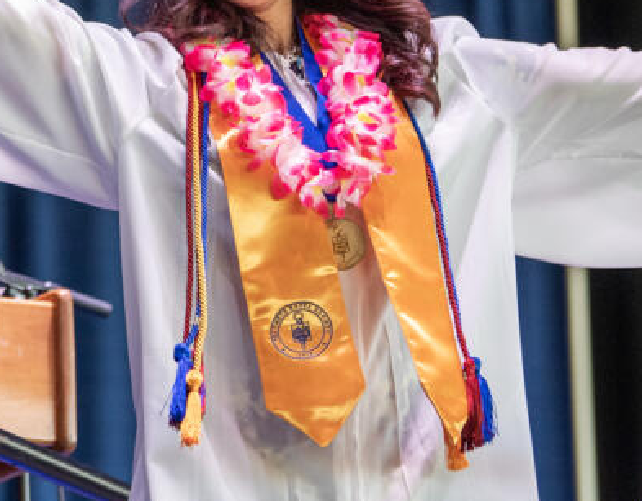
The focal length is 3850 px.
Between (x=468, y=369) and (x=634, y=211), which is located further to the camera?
(x=634, y=211)

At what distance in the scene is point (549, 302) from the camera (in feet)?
32.0

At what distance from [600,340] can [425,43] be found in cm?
464

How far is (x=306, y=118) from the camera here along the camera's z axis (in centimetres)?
487

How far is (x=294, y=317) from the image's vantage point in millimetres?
4529

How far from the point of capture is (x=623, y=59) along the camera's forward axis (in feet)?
17.2

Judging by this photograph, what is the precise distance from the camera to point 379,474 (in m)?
4.55

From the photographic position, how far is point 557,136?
525 cm

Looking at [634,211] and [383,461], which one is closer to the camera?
[383,461]

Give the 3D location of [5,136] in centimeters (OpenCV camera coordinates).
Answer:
(-40, -14, 483)

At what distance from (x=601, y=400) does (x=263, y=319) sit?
5144 millimetres

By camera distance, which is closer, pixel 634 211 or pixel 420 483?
pixel 420 483

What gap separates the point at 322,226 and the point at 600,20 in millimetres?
5316

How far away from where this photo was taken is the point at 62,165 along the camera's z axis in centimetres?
487

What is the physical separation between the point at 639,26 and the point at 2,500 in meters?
2.01

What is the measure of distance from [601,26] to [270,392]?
5.55 m

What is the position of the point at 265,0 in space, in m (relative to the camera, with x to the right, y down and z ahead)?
(-0.07, -0.33, 5.08)

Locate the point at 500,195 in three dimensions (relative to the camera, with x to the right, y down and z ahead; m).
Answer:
(0.23, -0.07, 4.99)

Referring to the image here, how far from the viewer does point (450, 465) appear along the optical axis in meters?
4.50

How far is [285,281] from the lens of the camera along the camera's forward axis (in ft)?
15.0

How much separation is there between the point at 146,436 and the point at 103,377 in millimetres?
4955
